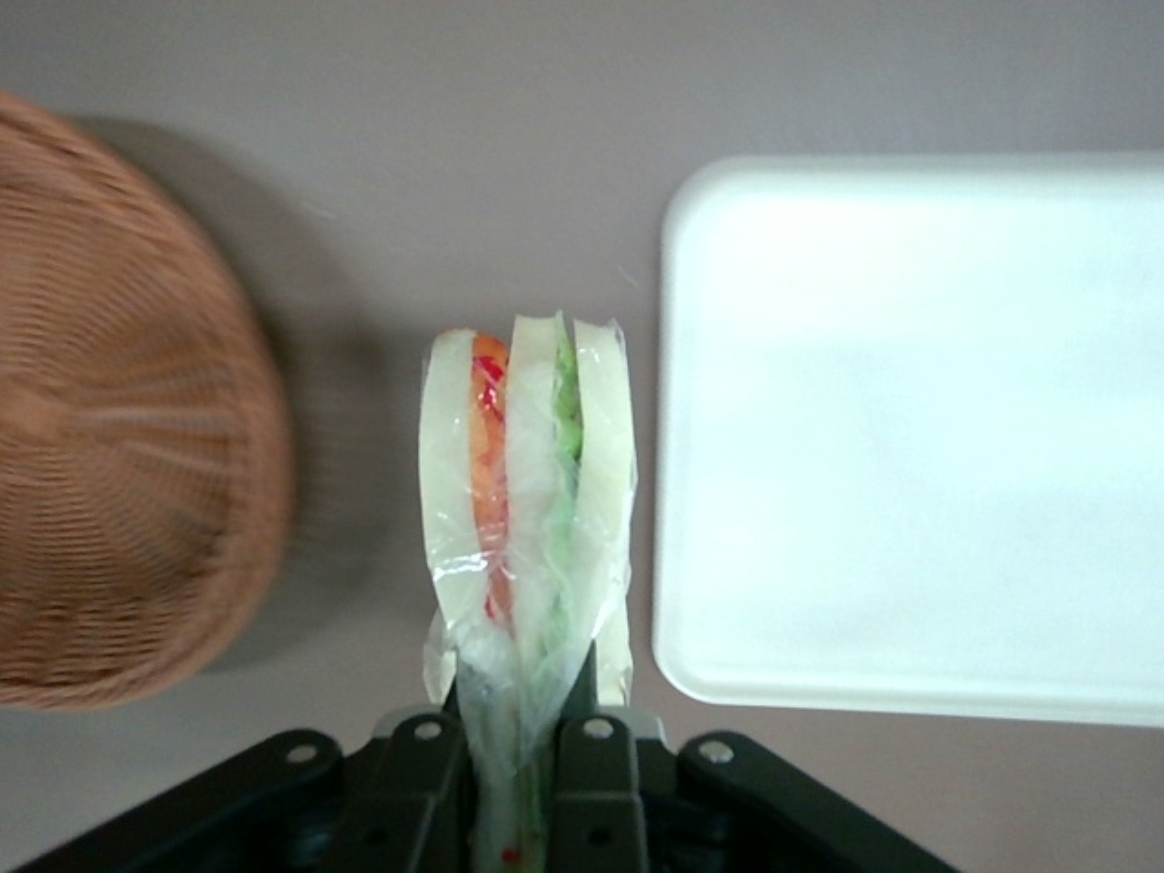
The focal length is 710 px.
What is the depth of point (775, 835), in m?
0.092
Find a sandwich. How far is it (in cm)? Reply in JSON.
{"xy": [526, 526], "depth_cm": 14.4}
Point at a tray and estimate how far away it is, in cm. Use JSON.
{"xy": [910, 439], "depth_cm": 33.7}
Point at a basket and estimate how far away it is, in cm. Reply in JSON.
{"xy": [108, 419], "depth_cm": 35.2}
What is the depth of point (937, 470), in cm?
34.0
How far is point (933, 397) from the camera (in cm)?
33.1
